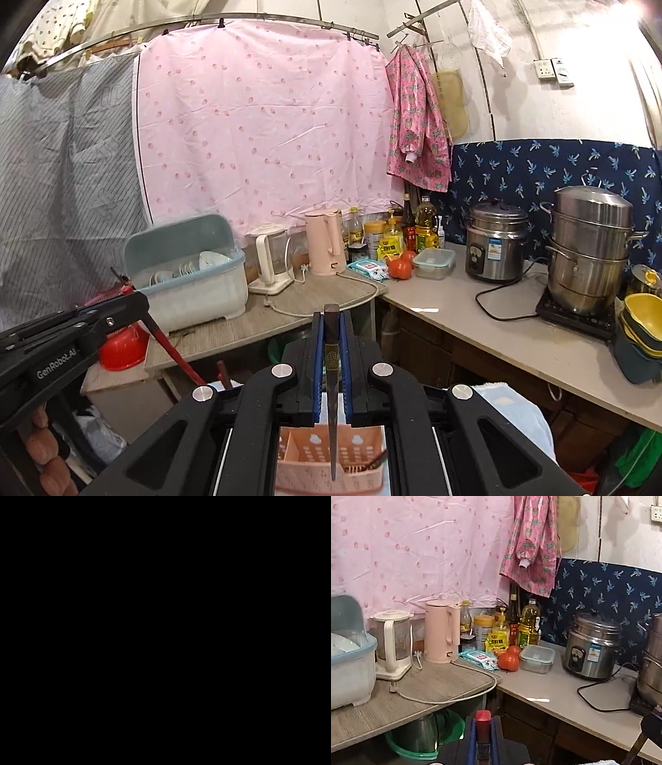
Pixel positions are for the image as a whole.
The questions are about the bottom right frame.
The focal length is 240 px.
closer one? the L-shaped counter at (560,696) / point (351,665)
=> point (351,665)
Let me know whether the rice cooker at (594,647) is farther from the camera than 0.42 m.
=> yes
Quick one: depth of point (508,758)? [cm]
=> 8.4
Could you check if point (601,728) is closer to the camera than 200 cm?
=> yes
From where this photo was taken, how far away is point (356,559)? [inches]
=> 27.5
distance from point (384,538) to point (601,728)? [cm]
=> 99.3
